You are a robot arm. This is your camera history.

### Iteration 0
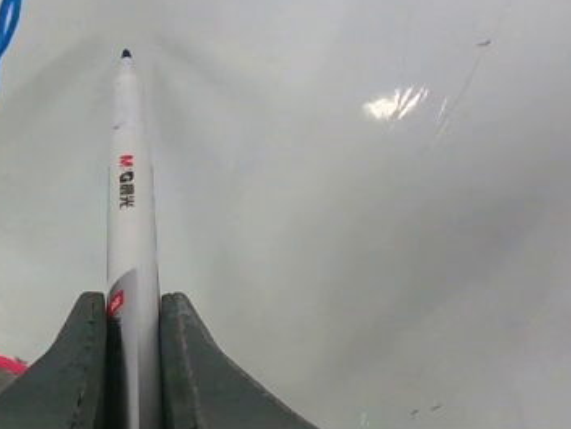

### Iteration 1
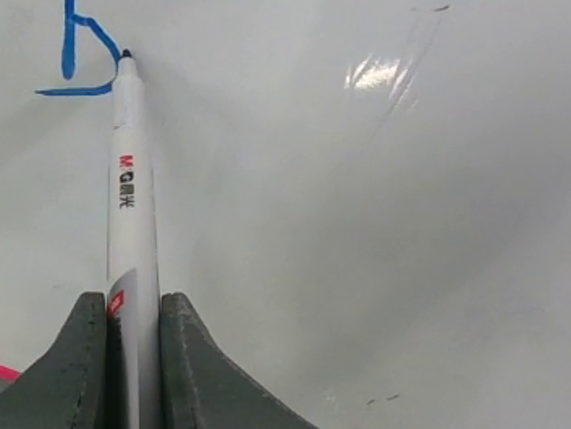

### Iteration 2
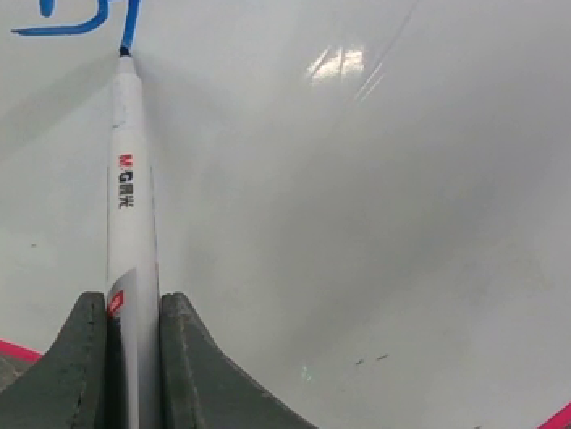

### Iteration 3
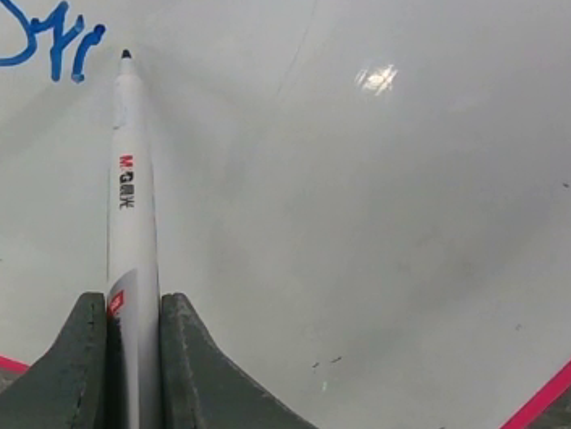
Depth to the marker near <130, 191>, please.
5.8 in
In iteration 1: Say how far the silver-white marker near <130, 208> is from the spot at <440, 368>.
5.6 in
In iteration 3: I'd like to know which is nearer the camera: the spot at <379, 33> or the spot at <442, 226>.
the spot at <379, 33>
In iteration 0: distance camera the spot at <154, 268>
5.4 in
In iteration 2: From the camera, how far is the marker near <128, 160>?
6.0 in
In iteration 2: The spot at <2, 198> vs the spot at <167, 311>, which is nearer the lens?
the spot at <167, 311>
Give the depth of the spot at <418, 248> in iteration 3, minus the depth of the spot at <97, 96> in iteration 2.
1.4 in
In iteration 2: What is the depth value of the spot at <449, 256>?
8.6 in
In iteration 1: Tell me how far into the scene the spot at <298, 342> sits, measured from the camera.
9.6 in
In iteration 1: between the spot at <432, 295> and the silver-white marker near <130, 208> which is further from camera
the spot at <432, 295>
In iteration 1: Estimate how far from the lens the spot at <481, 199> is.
8.1 in
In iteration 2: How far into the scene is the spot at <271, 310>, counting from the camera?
9.3 in
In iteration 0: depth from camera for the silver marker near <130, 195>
5.8 in
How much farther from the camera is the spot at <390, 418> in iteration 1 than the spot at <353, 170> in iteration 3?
2.3 in
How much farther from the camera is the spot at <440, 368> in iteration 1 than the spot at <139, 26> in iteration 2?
2.8 in
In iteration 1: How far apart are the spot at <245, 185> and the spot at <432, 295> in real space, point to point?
2.7 in
